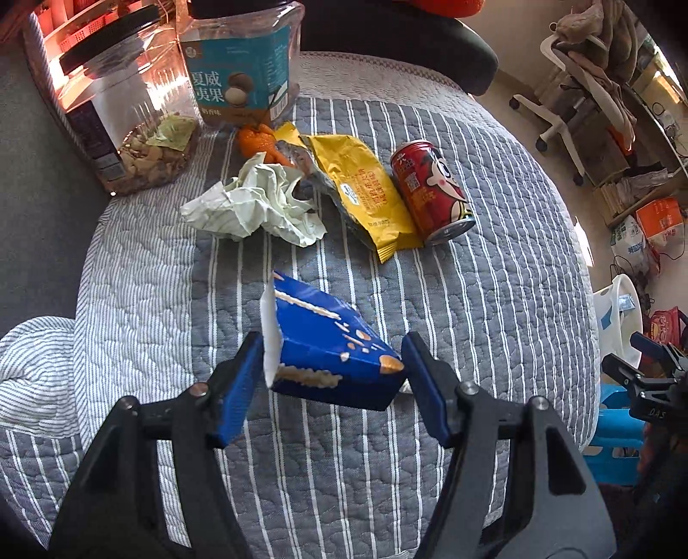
- camera proximity the spot at [302, 264] vs the spot at [289, 110]: The spot at [302, 264]
- camera depth of the spot at [176, 247]: 19 cm
- depth order the spot at [333, 489] vs the spot at [204, 159] - farther: The spot at [204, 159]
- depth to the spot at [474, 70]: 34 cm
- the spot at [204, 159] / the spot at [189, 376] distance: 20 cm
